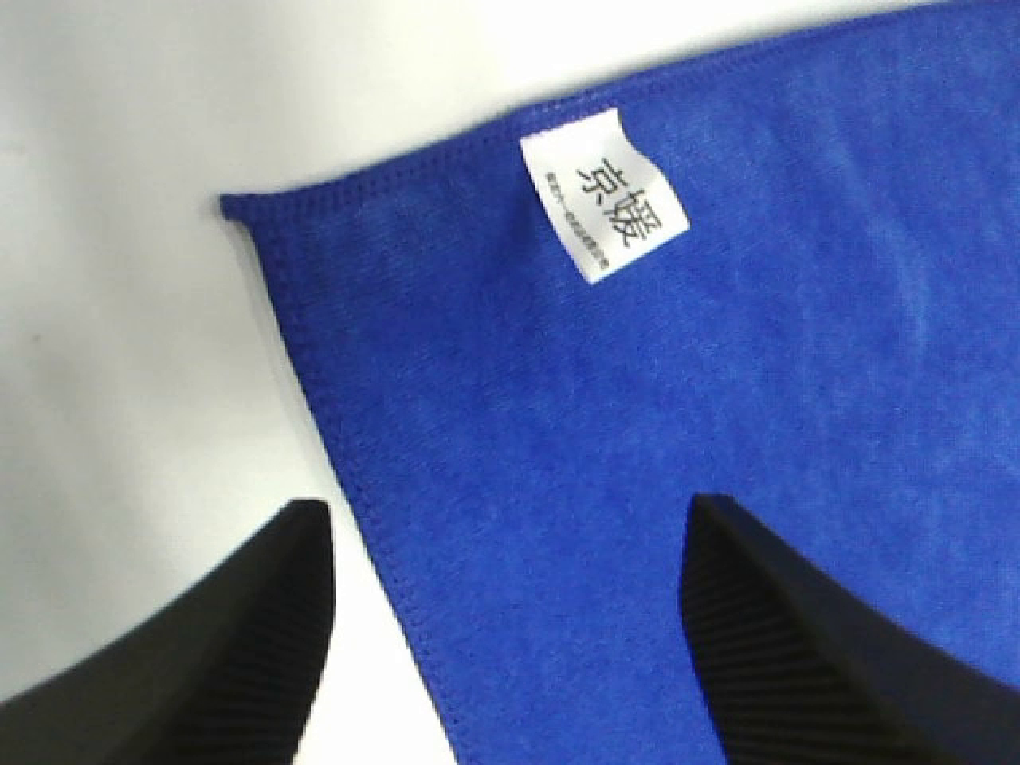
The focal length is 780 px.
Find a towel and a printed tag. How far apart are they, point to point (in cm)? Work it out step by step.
Towel: pixel (686, 415), depth: about 20.4 cm
Printed tag: pixel (606, 200), depth: about 17.0 cm
Difference in the image plane: about 5.5 cm
Depth difference = 20.4 - 17.0 = 3.4 cm
Straight-line distance = sqrt(difference in the image plane^2 + depth difference^2) = sqrt(5.5^2 + 3.4^2) = 6.5 cm
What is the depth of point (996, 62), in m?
0.225
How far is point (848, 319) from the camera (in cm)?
22.1
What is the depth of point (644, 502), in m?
0.203
